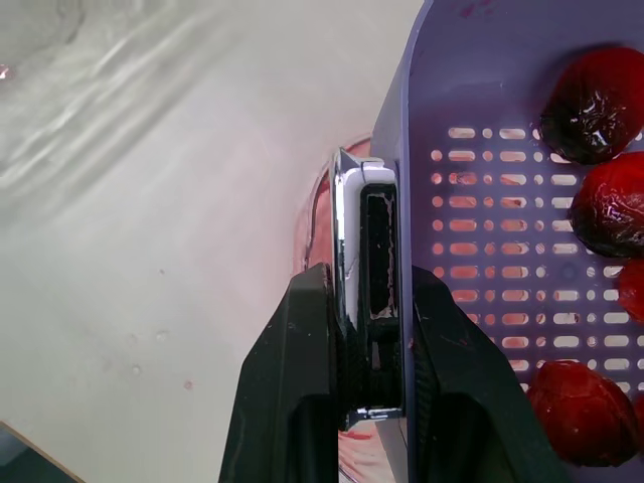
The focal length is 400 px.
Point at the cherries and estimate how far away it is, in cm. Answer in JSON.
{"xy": [594, 91], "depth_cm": 11.9}
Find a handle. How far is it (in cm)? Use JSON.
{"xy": [367, 231], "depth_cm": 7.0}
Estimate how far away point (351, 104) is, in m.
0.248
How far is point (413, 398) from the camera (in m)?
0.064
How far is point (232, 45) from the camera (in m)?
0.237
